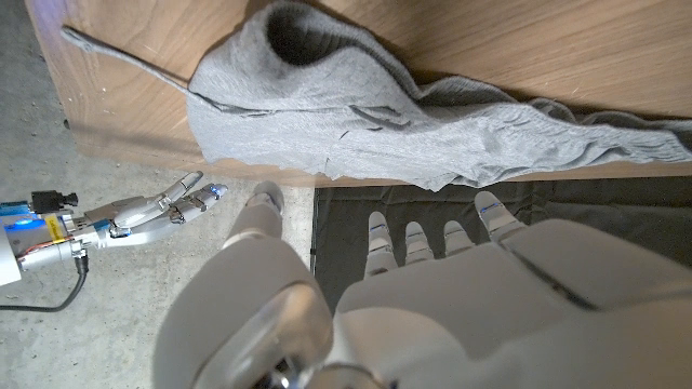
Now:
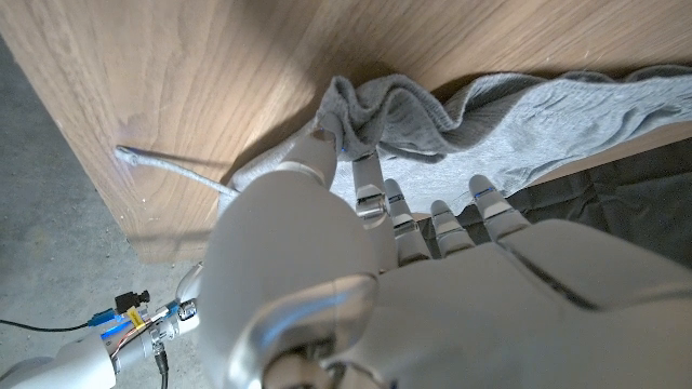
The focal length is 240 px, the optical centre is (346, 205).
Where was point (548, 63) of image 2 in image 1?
[545, 87]
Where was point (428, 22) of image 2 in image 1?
[466, 15]
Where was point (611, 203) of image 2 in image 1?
[538, 214]
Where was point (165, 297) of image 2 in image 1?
[106, 196]
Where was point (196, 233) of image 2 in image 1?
[155, 140]
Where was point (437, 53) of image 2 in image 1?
[461, 46]
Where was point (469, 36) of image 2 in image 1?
[494, 41]
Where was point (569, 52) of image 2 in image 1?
[564, 83]
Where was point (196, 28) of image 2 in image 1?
out of view
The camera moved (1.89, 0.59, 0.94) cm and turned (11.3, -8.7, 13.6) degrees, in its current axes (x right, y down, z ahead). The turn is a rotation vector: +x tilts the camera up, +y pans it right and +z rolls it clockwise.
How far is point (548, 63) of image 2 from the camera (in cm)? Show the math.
In image 1: (545, 87)
Lens distortion: small, but non-square pixels can throw off triangulation
Depth ≈ 16.3 cm
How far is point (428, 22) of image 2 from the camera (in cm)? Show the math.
In image 1: (466, 15)
Lens distortion: small, but non-square pixels can throw off triangulation
Depth ≈ 12.1 cm
